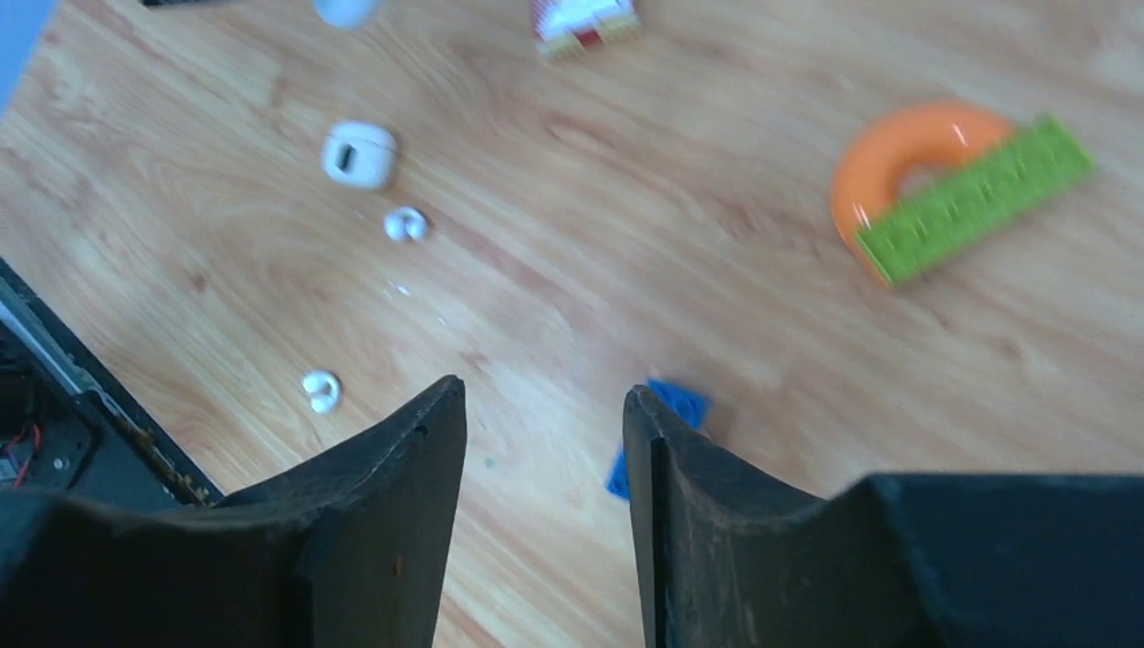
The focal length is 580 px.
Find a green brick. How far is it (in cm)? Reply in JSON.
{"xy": [943, 219], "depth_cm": 27.0}
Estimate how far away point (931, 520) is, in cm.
3.2
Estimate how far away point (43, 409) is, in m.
0.500
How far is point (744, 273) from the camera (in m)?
0.328
